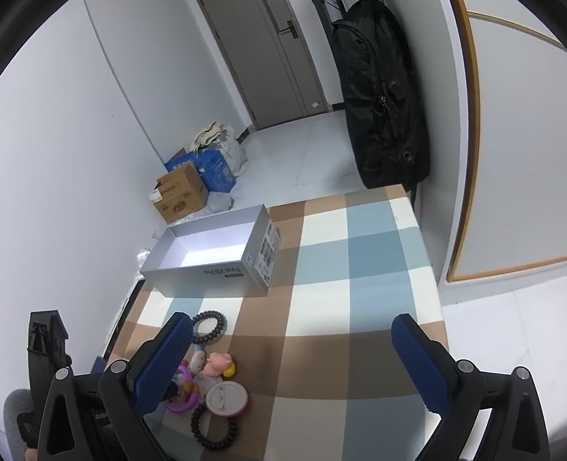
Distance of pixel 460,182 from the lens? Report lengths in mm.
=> 298 millimetres
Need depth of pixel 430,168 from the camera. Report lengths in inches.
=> 17.4 inches
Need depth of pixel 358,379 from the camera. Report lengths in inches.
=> 6.3 inches
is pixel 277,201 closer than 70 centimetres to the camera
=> no
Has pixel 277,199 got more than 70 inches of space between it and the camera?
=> no
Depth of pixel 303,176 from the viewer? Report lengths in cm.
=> 135.2 centimetres
